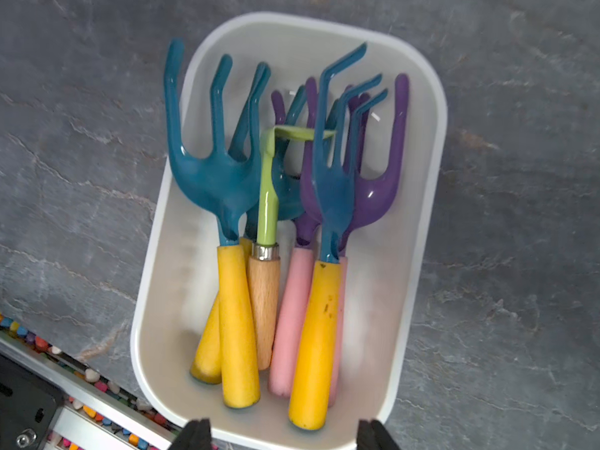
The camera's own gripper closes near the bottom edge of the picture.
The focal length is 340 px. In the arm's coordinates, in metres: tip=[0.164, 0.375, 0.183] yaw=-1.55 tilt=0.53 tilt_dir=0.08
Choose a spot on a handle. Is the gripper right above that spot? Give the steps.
Handle: at (316, 349)
Spot straight below the gripper: (289, 339)
Offset right in the image ≈ 0.018 m
Offset up in the image ≈ 0.000 m
Image right, in the arm's axes = (cos(yaw), sin(yaw)) = (cos(-1.55), sin(-1.55)) = (0.021, -1.000)
Image up, in the arm's axes = (-sin(yaw), cos(yaw)) = (1.000, 0.021)
Move = offset right · image right + offset up · image up = 0.018 · (0.021, -1.000) + 0.000 · (1.000, 0.021) = (0.000, -0.018) m
Goal = tip + move = (0.164, 0.375) + (0.000, -0.018) = (0.164, 0.357) m
Distance to move = √(0.000² + (-0.018)²) = 0.018 m
Lined up (within 0.02 m)? 0.018 < 0.02, so yes
